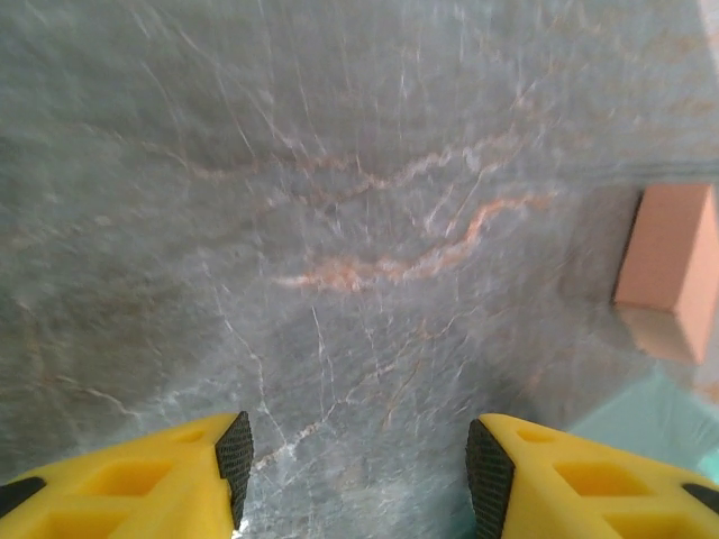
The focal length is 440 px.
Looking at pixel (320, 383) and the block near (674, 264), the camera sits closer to pixel (320, 383).
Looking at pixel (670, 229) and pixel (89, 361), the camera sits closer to pixel (89, 361).
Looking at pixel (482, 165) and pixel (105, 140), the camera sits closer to pixel (105, 140).
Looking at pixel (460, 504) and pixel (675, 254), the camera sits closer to pixel (460, 504).
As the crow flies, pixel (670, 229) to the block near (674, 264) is 3 cm.
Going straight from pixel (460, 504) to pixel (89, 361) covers 18 cm.
